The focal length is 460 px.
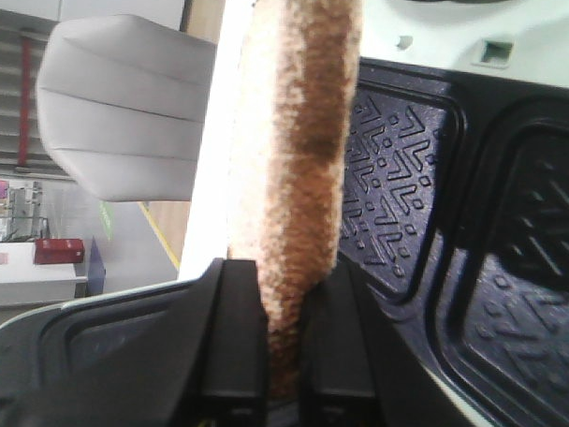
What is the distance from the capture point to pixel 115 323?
0.28 metres

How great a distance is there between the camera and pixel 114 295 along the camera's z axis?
0.960 ft

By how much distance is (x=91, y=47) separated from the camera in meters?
1.18

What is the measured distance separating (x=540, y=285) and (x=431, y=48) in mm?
125

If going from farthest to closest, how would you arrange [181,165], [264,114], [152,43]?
[181,165] > [152,43] > [264,114]

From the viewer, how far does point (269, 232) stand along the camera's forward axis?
10.2 cm

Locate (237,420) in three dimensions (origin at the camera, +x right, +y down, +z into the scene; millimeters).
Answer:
(-8, 33, 76)

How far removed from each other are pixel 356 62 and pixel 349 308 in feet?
0.17

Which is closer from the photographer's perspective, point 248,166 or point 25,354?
point 248,166

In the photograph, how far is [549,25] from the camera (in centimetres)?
18.3

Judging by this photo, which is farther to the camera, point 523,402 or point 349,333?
point 523,402

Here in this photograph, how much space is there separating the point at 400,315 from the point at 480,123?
10.7 cm

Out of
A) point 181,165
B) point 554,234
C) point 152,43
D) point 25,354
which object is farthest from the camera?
point 181,165

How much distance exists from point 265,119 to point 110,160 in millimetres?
1293

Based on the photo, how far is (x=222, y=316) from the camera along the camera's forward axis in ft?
0.30

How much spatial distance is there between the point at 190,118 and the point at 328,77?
4.500 feet

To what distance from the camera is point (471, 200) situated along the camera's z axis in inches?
8.42

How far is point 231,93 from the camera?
0.58 meters

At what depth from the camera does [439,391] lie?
7.6 cm

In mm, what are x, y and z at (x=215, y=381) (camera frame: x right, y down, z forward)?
(-11, 27, 77)

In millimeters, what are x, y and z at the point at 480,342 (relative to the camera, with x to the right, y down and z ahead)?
(88, 58, 211)

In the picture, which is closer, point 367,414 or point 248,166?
point 367,414

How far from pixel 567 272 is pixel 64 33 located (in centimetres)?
131.1
